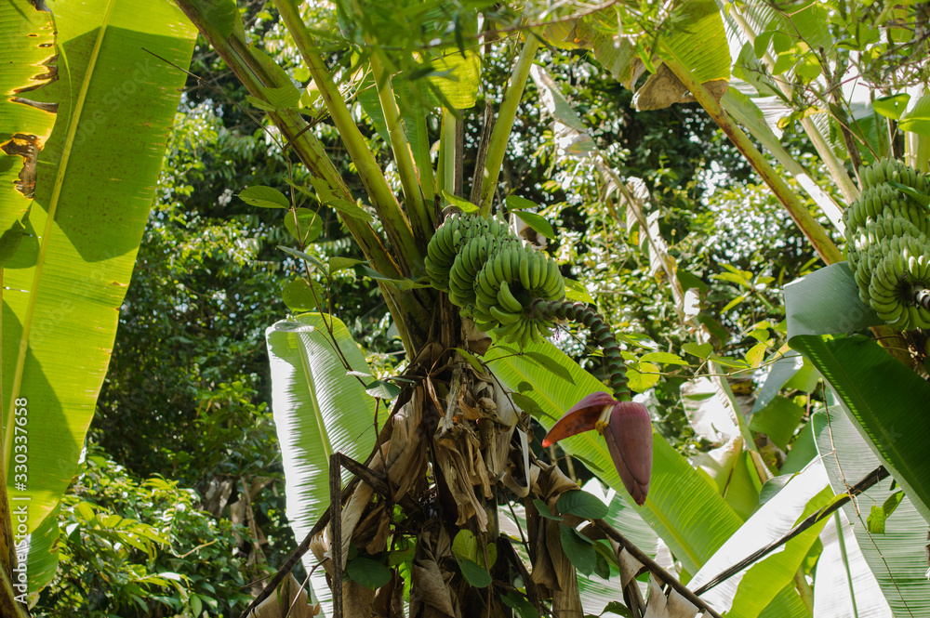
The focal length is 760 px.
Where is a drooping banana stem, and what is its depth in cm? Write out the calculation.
Position in the image: (595, 332)
Opposite edges: (540, 298), (630, 398)
Span in the image = √((630 − 540)² + (398 − 298)²) = 135 px
True span ≈ 32.7 cm
Distance = focal length × true span ÷ span in the image = 760 × 32.7 ÷ 135 = 184.1 cm
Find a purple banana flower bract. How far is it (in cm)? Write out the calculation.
Position in the image: (617, 436)
Opposite edges: (576, 403), (651, 470)
Span in the image = √((651 − 576)² + (470 − 403)²) = 101 px
True span ≈ 22.9 cm
Distance = focal length × true span ÷ span in the image = 760 × 22.9 ÷ 101 = 172.3 cm
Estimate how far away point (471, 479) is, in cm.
222.5
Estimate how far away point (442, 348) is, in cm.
236.1
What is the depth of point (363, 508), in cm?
227.3
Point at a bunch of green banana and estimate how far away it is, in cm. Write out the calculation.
Position in the image: (493, 276)
Opposite edges: (437, 230), (551, 324)
Span in the image = √((551 − 437)² + (324 − 230)²) = 148 px
True span ≈ 39.9 cm
Distance = focal length × true span ÷ span in the image = 760 × 39.9 ÷ 148 = 204.9 cm
